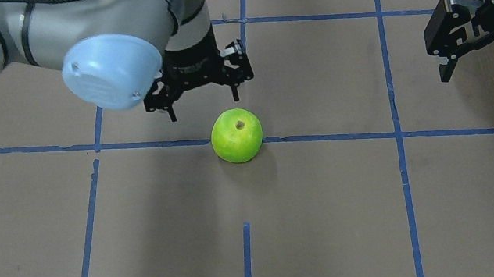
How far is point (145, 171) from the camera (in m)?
0.869
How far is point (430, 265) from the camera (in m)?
0.785
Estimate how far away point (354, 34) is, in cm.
95.3
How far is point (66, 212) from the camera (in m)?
0.850
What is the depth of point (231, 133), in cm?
82.1
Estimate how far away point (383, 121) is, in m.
0.882
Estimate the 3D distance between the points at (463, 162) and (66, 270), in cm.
62.6
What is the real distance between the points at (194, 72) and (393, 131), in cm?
38.3
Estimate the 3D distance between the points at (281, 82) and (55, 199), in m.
0.415
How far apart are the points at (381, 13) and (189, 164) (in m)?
0.439
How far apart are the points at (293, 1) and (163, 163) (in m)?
0.385
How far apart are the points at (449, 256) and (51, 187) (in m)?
0.614
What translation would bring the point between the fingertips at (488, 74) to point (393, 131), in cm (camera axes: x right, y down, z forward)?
-1.0, 5.0, 30.3
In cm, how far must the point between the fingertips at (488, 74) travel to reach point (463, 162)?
30.8
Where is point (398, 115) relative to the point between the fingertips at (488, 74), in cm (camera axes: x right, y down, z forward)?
0.1, 2.4, 31.7
